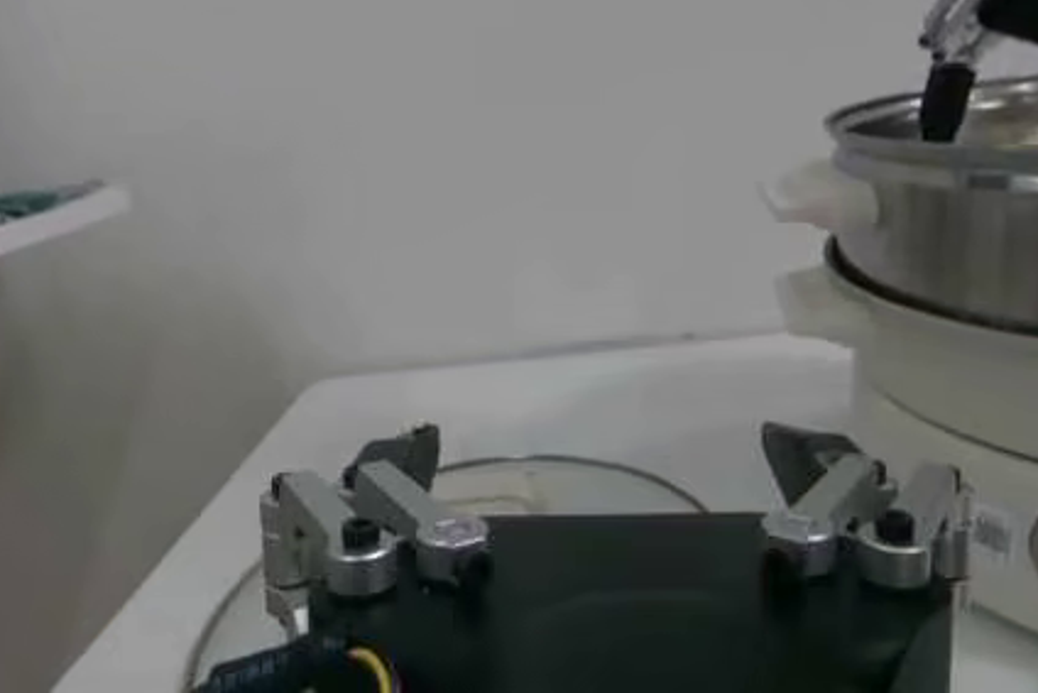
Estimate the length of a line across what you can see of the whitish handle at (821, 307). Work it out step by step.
Real size ≈ 3.1 cm
Edge pixels: (795, 334), (838, 291)
Apparent size = √((838 − 795)² + (334 − 291)²) = 61 px
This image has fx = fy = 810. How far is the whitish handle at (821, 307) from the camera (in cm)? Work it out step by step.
Distance from the camera = focal length × real size / apparent size = 810 × 3.1 / 61 = 41.2 cm
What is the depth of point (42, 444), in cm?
80.6
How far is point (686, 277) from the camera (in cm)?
73.1
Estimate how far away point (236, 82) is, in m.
0.707
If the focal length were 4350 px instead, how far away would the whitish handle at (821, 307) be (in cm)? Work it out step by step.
Distance from the camera = focal length × real size / apparent size = 4350 × 3.1 / 61 = 221.1 cm
